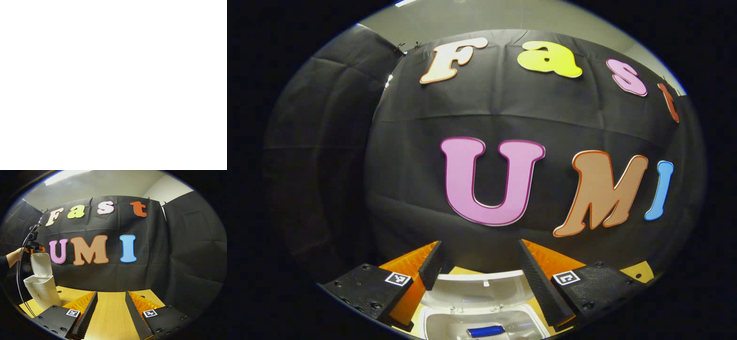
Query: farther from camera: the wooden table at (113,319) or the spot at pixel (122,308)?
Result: The spot at pixel (122,308).
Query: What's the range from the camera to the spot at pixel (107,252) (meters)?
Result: 0.742 m.
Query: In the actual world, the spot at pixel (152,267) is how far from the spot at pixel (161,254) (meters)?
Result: 0.174 m.
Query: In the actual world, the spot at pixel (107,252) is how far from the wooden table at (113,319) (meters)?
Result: 0.625 m.
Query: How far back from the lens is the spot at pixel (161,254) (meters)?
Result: 0.722 m.
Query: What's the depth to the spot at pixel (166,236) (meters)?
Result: 0.718 m.
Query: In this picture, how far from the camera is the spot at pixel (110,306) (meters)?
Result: 0.489 m.
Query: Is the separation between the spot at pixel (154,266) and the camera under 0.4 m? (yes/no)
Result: No.
